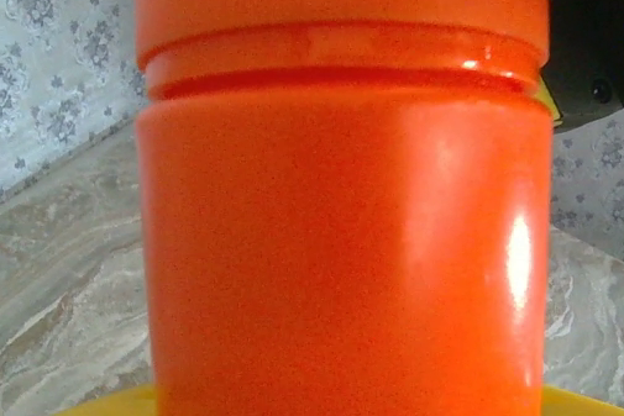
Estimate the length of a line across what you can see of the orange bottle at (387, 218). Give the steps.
Actual size ~ 4.6 cm
Opposite edges: (143, 218), (546, 218)
Size in the image = 546 - 143 = 403 px
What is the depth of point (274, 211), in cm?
4.7
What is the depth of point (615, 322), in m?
0.543
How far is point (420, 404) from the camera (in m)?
0.050
